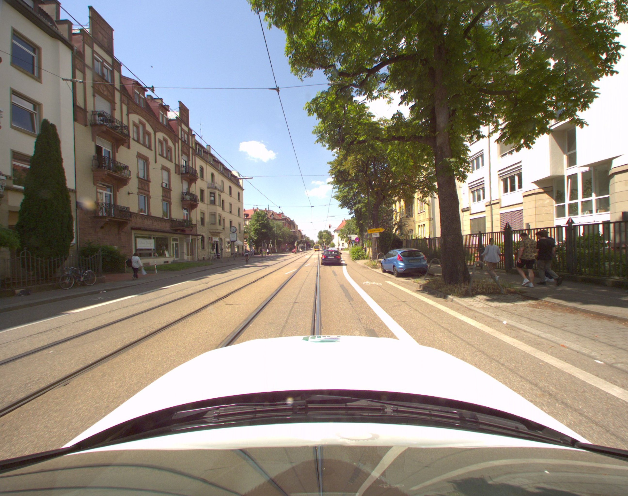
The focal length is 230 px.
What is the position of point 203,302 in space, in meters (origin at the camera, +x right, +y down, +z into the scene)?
(-3.38, 1.63, 6.89)

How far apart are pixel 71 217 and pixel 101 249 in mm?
6610

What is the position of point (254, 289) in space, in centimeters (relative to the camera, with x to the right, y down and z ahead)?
(-246, 163, 908)

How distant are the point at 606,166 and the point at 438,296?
1342 centimetres

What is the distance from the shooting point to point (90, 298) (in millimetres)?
8537

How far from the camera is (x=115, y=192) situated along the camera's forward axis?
19994 mm

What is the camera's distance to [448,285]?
25.7ft

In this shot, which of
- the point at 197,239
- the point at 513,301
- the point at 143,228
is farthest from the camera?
the point at 197,239

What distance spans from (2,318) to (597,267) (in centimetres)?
1903

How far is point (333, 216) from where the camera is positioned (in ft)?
177

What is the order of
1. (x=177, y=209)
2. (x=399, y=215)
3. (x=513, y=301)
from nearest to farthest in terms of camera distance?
(x=513, y=301) → (x=177, y=209) → (x=399, y=215)

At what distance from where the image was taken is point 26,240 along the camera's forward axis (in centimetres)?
983

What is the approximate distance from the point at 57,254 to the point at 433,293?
1569 centimetres

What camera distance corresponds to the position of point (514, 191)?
17.8m

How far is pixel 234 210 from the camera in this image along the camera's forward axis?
48.4m

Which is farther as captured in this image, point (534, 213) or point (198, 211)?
point (198, 211)

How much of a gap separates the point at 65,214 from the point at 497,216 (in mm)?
27736

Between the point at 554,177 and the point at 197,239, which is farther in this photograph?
the point at 197,239

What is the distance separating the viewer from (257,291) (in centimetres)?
838

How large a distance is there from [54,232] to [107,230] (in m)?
10.5

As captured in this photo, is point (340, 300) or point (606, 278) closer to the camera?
point (340, 300)

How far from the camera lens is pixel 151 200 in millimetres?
24240

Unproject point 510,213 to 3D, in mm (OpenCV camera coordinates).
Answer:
(14843, -2527, 18202)
